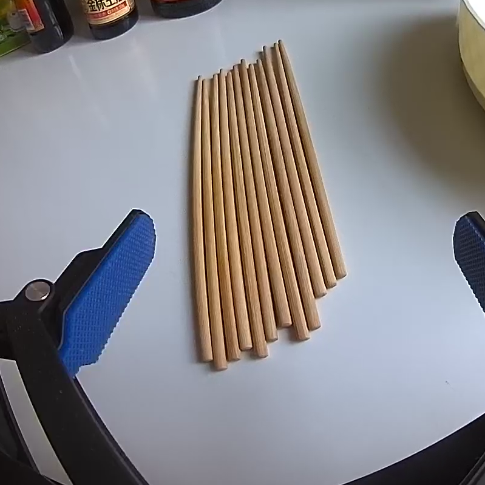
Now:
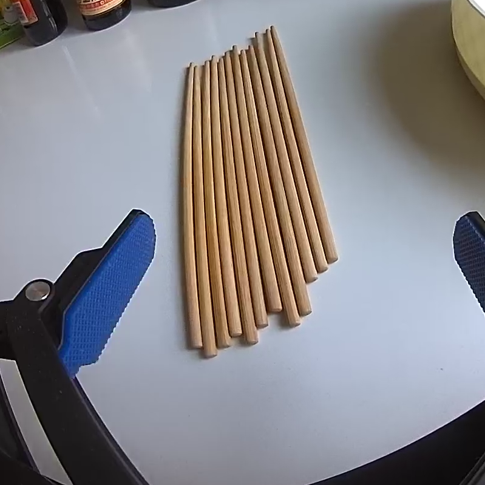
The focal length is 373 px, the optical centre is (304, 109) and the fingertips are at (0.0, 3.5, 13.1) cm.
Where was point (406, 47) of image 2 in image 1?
[414, 63]
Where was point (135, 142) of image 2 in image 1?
[143, 154]
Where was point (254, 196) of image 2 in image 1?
[263, 212]
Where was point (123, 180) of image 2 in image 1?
[127, 187]
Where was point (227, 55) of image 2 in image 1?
[236, 69]
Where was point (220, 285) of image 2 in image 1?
[231, 299]
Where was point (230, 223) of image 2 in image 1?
[240, 238]
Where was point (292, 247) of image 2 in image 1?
[301, 262]
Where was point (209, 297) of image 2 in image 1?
[219, 311]
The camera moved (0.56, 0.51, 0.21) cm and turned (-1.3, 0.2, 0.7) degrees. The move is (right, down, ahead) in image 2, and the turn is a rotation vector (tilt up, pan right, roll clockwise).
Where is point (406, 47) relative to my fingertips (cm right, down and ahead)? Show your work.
Same point in image 1: (414, 63)
Lens distortion: small
Without the rotation = (414, 63) rotated by (1.3, -0.2, -0.7) degrees = (412, 53)
Disparity in x = 412 - 406 = 6 px, too small to triangulate
Estimated depth ≈ 32.5 cm
Right of the camera ≈ 9.2 cm
Down from the camera ≈ -5.6 cm
Offset = (right, down, depth) - fingertips = (9.2, -5.6, 32.5) - (0.0, 3.5, 13.1) = (9.2, -9.1, 19.4) cm
Would the fingertips close on that exact spot? no
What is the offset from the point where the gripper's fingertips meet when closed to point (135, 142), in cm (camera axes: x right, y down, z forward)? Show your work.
Same point in image 1: (143, 154)
Lens distortion: too large to triangulate
Estimated depth ≈ 26.4 cm
Right of the camera ≈ -12.9 cm
Down from the camera ≈ 2.5 cm
Offset = (right, down, depth) - fingertips = (-12.9, 2.5, 26.4) - (0.0, 3.5, 13.1) = (-12.9, -1.0, 13.3) cm
Would the fingertips close on that exact spot? no
